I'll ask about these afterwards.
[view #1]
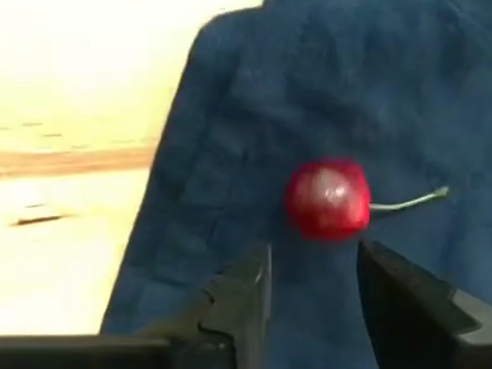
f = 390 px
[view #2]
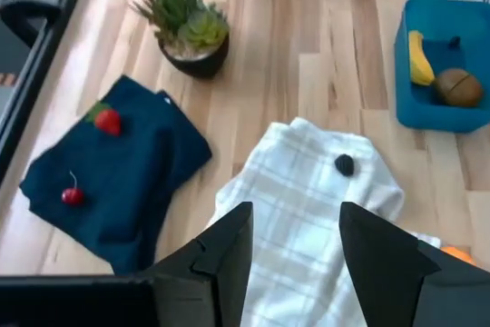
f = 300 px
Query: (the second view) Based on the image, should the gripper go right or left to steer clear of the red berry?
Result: right
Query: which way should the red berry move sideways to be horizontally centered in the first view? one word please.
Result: left
